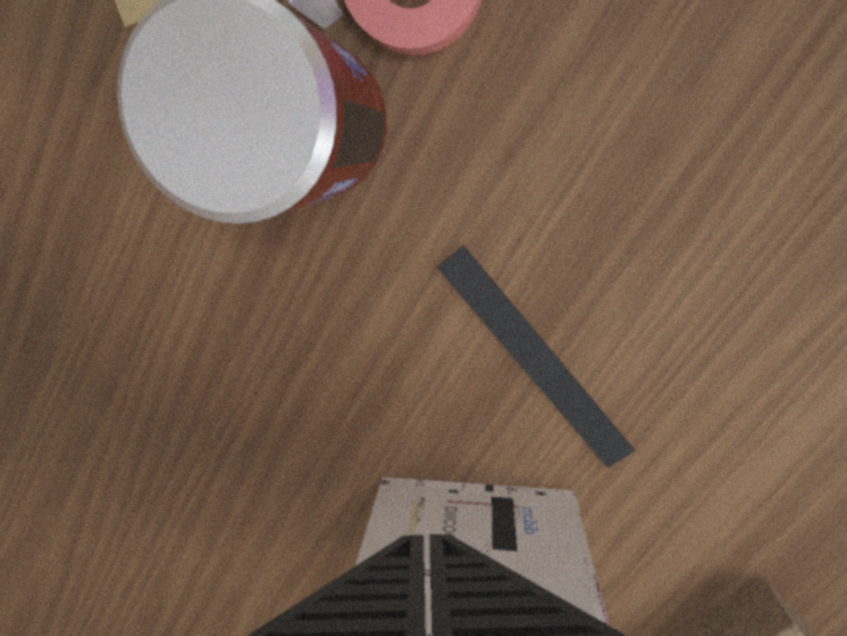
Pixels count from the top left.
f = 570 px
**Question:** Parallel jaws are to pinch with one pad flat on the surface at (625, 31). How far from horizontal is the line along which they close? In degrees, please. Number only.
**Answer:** 90

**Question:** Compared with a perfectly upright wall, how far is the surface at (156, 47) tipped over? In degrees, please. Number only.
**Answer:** 90

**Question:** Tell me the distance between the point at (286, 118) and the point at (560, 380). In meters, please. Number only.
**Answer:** 0.20

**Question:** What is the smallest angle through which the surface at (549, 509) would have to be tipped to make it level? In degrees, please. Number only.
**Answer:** 90

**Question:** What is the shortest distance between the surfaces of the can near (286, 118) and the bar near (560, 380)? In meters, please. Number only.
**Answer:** 0.06

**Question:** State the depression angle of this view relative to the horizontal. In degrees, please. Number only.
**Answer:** 72

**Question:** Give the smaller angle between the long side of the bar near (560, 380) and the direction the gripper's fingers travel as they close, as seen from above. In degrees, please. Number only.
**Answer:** 50

